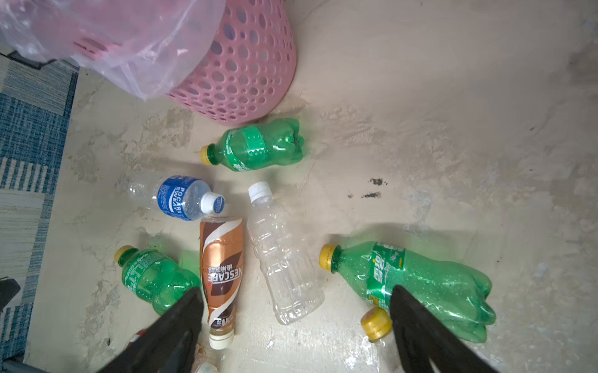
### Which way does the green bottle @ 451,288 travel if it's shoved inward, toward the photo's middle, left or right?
Left.

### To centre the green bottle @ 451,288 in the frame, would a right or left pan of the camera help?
Right.

